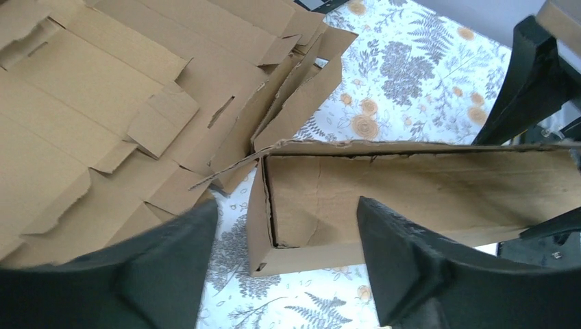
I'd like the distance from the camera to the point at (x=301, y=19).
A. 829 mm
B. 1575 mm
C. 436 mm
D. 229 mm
C. 436 mm
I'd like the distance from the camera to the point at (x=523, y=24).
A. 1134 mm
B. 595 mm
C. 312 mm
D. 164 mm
D. 164 mm
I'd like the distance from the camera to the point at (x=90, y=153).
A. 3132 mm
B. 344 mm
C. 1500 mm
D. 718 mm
B. 344 mm
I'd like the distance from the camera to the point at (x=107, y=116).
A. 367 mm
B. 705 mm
A. 367 mm
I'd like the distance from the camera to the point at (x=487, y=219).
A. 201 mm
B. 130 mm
A. 201 mm
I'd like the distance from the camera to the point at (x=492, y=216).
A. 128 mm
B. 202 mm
B. 202 mm
